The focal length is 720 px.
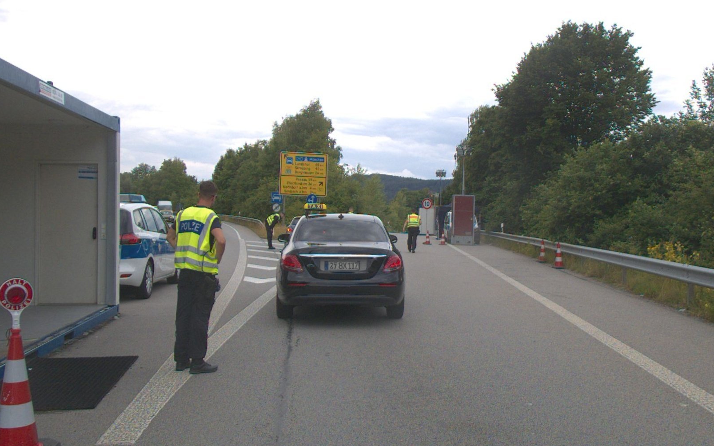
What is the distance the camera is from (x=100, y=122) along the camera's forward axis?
380 inches

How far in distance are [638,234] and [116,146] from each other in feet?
45.8

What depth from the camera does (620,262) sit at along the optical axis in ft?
53.2

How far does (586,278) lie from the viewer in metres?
17.7

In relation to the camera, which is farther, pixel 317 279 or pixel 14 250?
pixel 14 250

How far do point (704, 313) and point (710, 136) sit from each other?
42.3 feet

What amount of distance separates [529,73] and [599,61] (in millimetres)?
6259

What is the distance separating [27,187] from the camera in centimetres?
1065

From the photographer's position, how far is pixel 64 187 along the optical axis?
35.3 feet

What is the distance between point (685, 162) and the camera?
2145cm

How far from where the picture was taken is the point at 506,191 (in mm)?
51653

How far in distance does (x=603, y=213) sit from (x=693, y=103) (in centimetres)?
926

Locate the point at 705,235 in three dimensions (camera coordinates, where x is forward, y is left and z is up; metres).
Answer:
(16.85, -8.33, -0.28)

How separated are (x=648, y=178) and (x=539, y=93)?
59.7ft

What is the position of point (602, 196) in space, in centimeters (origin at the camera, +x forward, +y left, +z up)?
(2224, -773, 80)

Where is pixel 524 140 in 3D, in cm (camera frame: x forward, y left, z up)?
(3993, -942, 446)

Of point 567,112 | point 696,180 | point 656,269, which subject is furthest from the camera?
point 567,112

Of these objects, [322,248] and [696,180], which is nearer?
[322,248]

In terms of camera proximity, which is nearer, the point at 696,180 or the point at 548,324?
the point at 548,324

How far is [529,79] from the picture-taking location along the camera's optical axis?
3945 cm

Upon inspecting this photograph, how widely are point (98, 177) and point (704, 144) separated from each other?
18.9 meters

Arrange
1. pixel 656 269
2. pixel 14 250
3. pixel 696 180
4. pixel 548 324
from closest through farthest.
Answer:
pixel 548 324 → pixel 14 250 → pixel 656 269 → pixel 696 180

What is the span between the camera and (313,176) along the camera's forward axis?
50.7 m
